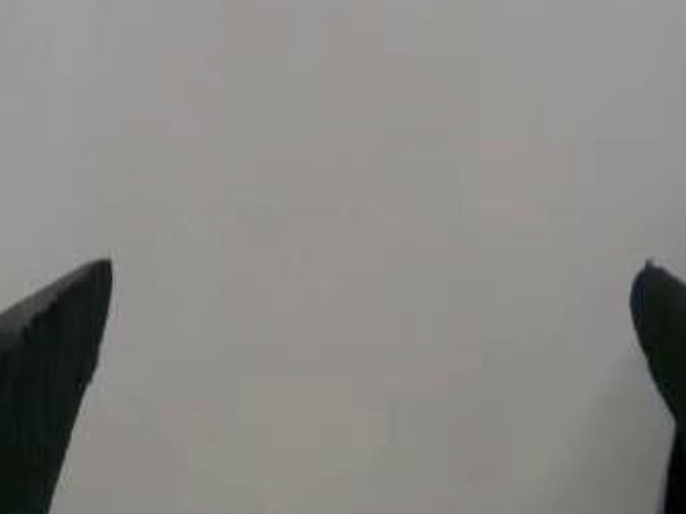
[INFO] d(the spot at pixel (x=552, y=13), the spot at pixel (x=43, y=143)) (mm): 356
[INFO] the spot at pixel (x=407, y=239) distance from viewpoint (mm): 471
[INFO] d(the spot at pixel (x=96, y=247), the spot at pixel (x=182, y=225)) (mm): 66
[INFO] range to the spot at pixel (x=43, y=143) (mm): 468
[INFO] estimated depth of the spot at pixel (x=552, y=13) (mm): 441
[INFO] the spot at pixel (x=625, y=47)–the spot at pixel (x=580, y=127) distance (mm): 46
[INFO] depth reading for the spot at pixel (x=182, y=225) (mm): 475
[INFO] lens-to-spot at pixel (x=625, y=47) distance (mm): 443
